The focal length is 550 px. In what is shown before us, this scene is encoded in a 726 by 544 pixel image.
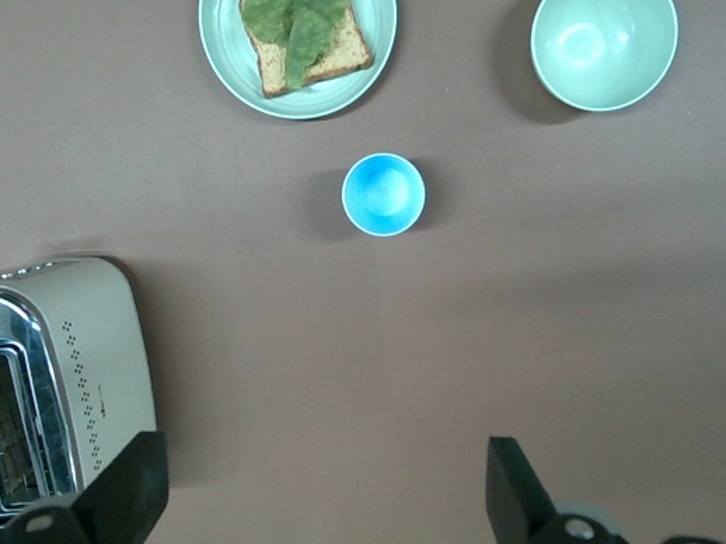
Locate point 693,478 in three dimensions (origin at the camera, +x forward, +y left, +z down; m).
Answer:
(0.632, -0.384, 0.240)

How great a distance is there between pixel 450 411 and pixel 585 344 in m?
0.169

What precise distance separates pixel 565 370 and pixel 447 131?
0.979 feet

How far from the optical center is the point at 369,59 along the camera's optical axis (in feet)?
1.780

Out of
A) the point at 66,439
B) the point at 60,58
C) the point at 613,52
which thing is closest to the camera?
the point at 66,439

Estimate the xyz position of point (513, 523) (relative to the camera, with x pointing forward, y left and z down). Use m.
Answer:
(0.125, -0.034, 0.058)

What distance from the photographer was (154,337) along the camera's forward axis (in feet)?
2.048

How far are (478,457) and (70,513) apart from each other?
1.918 ft

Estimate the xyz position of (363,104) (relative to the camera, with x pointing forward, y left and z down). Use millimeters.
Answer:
(571, -1, -177)

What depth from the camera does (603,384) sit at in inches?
24.24

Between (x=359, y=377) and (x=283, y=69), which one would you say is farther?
(x=359, y=377)

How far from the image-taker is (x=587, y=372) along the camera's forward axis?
0.613 metres

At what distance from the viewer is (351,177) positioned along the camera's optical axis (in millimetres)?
525

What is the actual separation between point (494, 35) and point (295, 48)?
0.205 m

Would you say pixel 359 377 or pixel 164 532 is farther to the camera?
pixel 164 532

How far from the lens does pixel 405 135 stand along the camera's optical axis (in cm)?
57.5

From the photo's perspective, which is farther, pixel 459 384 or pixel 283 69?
pixel 459 384

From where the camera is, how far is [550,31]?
52.8 cm

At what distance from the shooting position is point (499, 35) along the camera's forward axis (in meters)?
0.553

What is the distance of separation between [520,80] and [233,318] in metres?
0.405

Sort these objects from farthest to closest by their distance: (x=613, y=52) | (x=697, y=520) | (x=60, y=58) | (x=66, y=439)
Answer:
1. (x=697, y=520)
2. (x=60, y=58)
3. (x=613, y=52)
4. (x=66, y=439)

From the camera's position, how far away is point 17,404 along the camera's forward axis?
471 millimetres

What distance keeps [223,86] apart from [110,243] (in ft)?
0.711
